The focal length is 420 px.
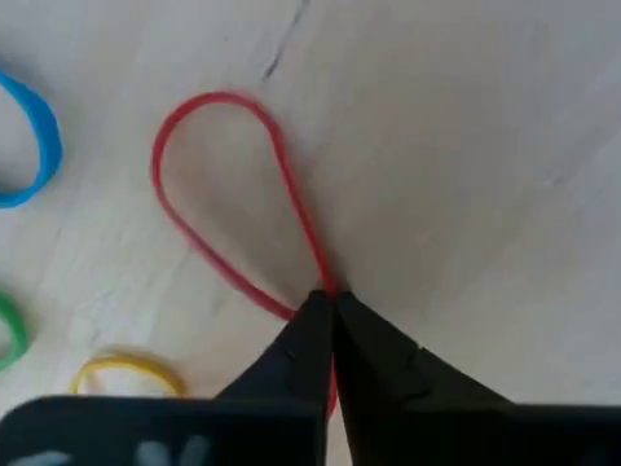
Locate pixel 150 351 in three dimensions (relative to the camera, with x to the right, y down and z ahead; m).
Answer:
(-0.046, 0.034, 0.116)

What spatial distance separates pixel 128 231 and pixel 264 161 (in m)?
0.040

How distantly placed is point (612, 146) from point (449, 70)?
0.036 metres

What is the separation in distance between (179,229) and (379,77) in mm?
58

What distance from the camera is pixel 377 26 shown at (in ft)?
0.273

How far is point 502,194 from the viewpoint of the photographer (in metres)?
0.093

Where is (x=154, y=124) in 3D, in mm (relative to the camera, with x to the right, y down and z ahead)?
(-36, -25, 93)

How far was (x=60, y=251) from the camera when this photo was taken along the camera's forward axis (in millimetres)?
107

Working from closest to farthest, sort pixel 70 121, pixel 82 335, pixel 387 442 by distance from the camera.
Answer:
pixel 387 442
pixel 70 121
pixel 82 335

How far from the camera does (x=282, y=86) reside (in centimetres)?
8.8

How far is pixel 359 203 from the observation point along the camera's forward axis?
9.6cm

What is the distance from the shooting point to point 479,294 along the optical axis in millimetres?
102

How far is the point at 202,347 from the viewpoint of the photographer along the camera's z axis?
11.4 centimetres

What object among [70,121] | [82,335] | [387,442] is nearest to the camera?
[387,442]

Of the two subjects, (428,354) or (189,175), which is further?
(189,175)

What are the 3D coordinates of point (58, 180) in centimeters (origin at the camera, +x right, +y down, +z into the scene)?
(-6.3, -1.3, 9.9)

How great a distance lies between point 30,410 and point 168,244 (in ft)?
0.237

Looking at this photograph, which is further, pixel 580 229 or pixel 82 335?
pixel 82 335

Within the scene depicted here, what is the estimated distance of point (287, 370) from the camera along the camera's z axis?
6.4 centimetres

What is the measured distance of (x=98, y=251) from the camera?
10.6cm

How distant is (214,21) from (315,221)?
1.88 inches

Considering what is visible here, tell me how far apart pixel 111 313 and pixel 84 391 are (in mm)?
32

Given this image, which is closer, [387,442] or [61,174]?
[387,442]
